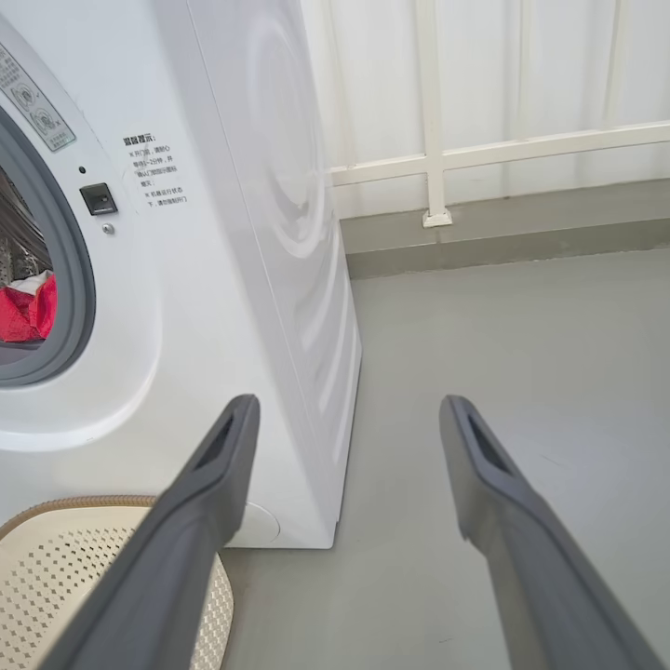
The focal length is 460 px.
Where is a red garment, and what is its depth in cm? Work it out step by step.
Position in the image: (10, 314)
Edge pixels: (6, 286), (7, 340)
Span in pixels = sqrt((7 - 6)**2 + (340 - 286)**2) = 54 px
Physical span ~ 6.1 cm
Depth = focal length * physical span / span in pixels = 460 * 6.1 / 54 = 52.0 cm
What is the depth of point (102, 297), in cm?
39.8
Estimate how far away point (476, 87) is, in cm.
108.9
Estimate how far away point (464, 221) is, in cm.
122.4
